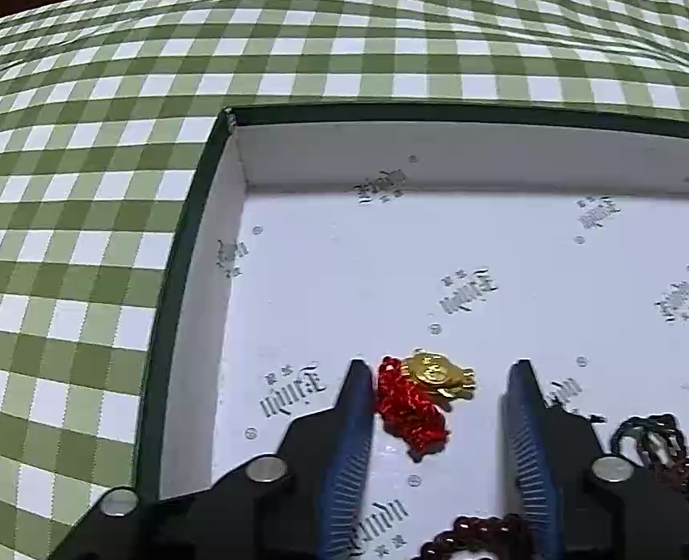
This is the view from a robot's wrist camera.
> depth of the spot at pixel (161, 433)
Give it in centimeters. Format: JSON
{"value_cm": 10.1}
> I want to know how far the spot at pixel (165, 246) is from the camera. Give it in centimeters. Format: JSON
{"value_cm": 16.2}
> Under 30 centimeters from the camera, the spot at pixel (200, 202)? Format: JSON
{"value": true}
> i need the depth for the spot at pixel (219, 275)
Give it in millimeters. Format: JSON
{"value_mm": 143}
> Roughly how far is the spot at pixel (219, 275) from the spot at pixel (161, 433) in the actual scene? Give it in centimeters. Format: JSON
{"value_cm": 5.4}
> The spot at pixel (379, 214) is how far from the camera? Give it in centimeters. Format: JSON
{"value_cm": 16.0}
